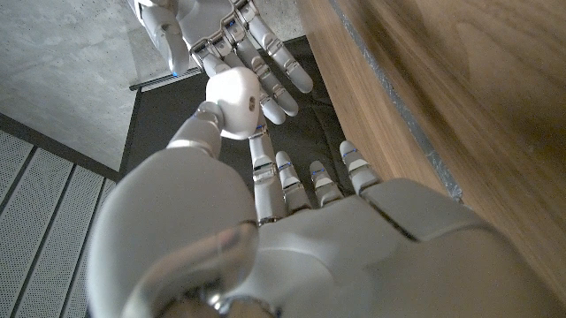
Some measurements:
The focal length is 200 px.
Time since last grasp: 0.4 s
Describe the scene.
Two grey robotic hands with jointed fingers are close together, and a small, rounded white object is held at the fingertips. Around them are a wood-grain surface, a dark panel, a concrete-like grey surface and a perforated light panel.

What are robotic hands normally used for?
Gripping and handling objects.

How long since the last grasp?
0.4 s

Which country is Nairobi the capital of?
Kenya.

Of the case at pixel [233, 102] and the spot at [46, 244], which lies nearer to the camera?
case at pixel [233, 102]

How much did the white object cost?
Can't tell from the photo.

